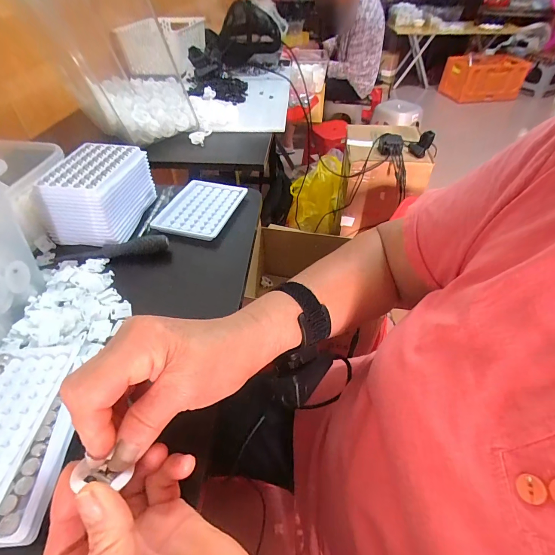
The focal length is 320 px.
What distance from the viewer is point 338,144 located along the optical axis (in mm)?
1934

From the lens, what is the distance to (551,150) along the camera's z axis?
7.67 inches

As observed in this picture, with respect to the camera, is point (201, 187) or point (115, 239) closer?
point (115, 239)

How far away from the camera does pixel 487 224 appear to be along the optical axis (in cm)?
22.3

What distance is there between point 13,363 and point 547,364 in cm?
38.2

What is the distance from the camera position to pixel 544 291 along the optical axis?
0.171 m

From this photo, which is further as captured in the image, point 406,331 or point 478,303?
point 406,331

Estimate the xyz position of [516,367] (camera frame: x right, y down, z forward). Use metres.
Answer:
(0.130, 0.049, 0.174)

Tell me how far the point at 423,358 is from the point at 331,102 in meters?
2.289

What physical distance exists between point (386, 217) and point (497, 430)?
1283 mm

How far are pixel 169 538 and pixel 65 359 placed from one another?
6.44 inches

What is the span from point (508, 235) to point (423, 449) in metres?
0.144

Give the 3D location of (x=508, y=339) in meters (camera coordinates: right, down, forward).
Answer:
(0.130, 0.035, 0.180)

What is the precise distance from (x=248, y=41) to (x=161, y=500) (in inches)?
49.48

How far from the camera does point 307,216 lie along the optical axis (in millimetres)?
1439

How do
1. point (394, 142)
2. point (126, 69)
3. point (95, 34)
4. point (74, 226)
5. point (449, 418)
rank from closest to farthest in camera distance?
point (449, 418)
point (74, 226)
point (95, 34)
point (126, 69)
point (394, 142)

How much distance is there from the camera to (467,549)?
16.3cm

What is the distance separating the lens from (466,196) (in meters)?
0.247

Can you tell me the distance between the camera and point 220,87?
2.765ft

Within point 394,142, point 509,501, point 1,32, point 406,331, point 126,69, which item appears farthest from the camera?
point 394,142

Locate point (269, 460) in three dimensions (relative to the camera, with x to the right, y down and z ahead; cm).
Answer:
(-1.2, 25.4, 44.4)

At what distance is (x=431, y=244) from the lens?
26.5cm

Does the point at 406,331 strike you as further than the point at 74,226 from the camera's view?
No
